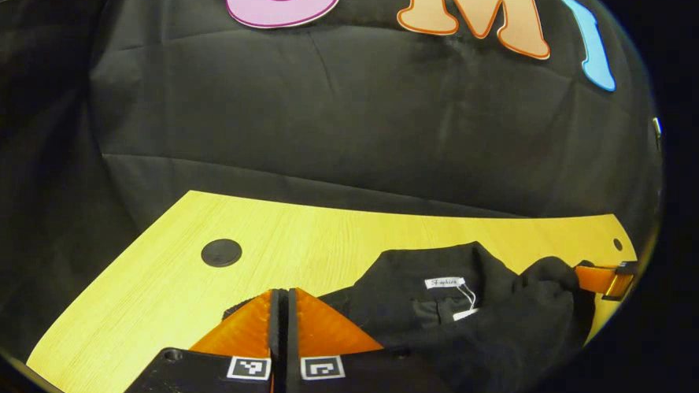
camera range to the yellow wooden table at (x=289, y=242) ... 297 millimeters
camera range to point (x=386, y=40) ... 346 millimeters
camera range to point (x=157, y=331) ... 141 millimeters
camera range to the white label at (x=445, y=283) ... 248 millimeters
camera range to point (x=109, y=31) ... 256 millimeters
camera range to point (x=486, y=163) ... 443 millimeters
